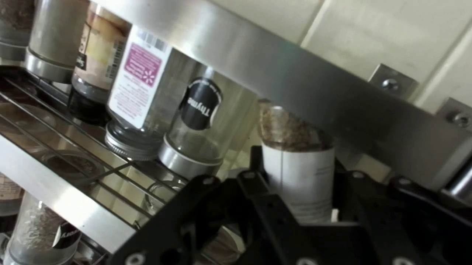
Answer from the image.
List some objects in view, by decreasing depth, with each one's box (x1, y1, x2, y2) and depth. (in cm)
- clear glass bottle: [0, 103, 56, 216]; 21.1 cm
- clear glass bottle: [3, 193, 81, 265]; 18.1 cm
- metal spice rack: [0, 67, 188, 253]; 15.3 cm

